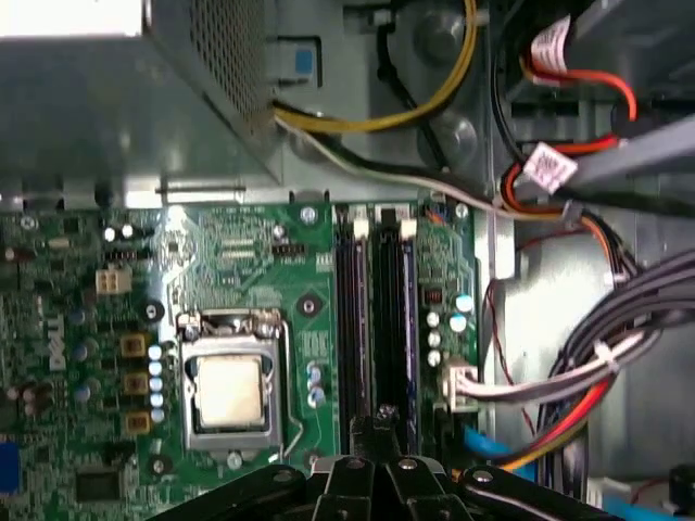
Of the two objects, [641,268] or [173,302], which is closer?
[641,268]

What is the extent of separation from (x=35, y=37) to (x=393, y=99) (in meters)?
0.17

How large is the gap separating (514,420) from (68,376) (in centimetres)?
22.2

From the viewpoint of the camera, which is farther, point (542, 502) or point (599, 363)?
point (599, 363)

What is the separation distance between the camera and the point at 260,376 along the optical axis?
20.1 cm

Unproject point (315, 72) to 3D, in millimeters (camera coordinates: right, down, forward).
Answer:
(-16, -97, 214)

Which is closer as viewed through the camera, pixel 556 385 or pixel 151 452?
pixel 556 385

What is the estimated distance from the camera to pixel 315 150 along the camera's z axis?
21.4 centimetres

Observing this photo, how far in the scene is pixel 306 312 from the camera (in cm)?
20.7

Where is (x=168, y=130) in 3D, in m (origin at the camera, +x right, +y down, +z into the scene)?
(-0.048, -0.036, 0.114)

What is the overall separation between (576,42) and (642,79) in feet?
0.20

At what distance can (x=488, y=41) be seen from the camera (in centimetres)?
21.0

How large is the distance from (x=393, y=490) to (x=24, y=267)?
201mm

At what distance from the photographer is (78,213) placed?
203 mm

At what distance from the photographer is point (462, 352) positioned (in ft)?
0.67

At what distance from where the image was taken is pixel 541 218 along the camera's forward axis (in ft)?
0.61

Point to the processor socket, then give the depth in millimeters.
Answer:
(230, 389), 201 millimeters

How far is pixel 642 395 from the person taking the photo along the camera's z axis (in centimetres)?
23.1
